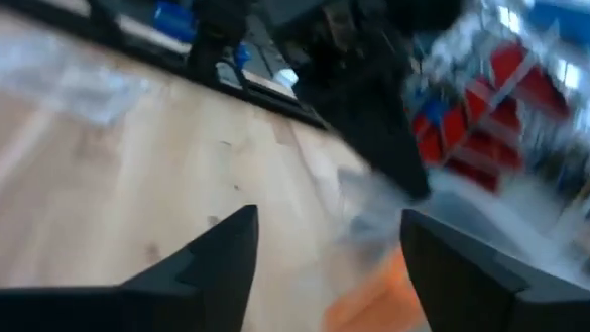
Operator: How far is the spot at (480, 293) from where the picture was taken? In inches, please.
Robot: approx. 2.6 inches
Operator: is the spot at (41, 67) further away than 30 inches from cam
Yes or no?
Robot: no
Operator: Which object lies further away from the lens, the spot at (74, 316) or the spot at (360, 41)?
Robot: the spot at (360, 41)
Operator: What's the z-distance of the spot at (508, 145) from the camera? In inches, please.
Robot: approx. 118.6 inches
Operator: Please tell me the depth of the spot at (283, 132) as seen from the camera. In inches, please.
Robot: approx. 23.7 inches
